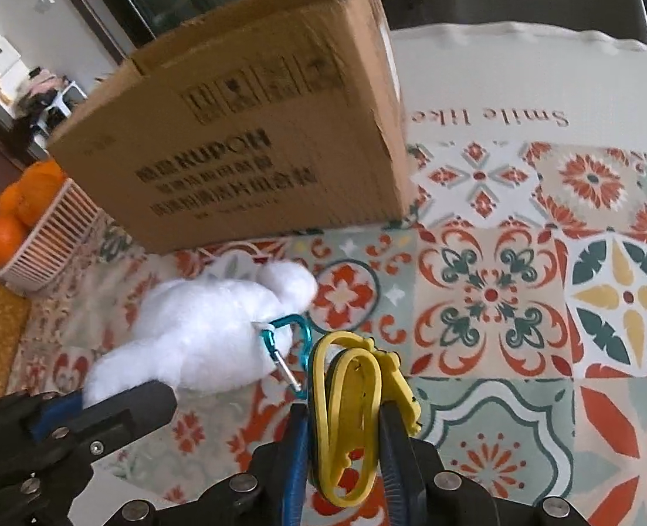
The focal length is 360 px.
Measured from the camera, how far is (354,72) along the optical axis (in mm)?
152

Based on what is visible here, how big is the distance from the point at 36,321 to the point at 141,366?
0.410 meters

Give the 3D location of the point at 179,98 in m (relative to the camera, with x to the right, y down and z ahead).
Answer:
(-0.077, -0.091, 0.170)

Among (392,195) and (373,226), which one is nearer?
(392,195)

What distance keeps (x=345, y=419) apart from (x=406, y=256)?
0.139 meters

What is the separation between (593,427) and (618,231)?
13.4 cm

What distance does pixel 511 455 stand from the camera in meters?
0.142

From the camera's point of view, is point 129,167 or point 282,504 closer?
point 282,504

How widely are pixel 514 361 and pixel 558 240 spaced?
0.089m

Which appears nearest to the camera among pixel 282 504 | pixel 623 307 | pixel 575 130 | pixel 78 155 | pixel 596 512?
pixel 282 504

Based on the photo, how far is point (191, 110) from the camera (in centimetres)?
17.6

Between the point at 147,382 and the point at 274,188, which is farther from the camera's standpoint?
the point at 274,188

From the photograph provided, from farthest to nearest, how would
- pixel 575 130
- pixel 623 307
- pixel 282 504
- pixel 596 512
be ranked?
pixel 575 130, pixel 623 307, pixel 596 512, pixel 282 504

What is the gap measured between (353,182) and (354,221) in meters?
0.038

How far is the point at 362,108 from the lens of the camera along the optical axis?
0.168 m

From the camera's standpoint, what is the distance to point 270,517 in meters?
0.064

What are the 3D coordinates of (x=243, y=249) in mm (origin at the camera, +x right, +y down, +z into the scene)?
(-63, -11, 281)

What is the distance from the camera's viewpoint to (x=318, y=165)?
20.5 cm

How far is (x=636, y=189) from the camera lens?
195 mm

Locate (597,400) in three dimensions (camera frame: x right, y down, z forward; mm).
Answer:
(144, 66, 139)

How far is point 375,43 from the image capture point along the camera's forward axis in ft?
0.552

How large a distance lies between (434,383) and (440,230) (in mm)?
102

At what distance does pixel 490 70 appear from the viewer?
0.326 m
